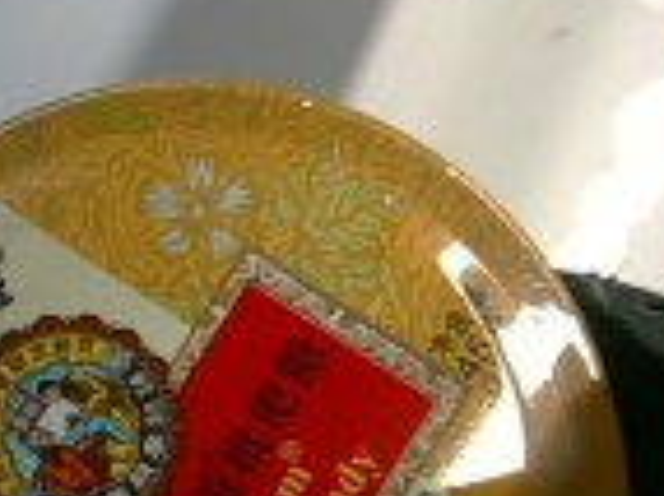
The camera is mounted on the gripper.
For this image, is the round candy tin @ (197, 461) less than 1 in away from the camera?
no
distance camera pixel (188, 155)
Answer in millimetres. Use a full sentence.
Relative to the camera, pixel (188, 155) sits at a depth of 69 mm.
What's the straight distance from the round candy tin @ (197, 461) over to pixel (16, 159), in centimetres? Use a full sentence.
The straight-line distance between the round candy tin @ (197, 461) and pixel (16, 159) is 2.4 cm.
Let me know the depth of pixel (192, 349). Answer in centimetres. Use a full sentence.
Pixel (192, 349) lies at roughly 6.8 cm from the camera.
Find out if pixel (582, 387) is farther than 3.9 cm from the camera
yes
